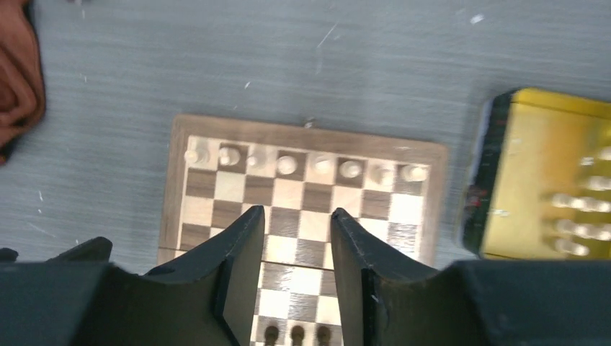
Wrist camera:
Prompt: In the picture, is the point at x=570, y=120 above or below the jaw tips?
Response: above

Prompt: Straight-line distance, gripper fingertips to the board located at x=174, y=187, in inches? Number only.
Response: 8.7

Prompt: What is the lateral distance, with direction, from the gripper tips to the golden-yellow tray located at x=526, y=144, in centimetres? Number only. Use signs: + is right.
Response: +24.9

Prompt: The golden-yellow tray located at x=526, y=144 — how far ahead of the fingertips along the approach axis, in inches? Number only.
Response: 6.3

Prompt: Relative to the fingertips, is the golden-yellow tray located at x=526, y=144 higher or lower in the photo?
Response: higher

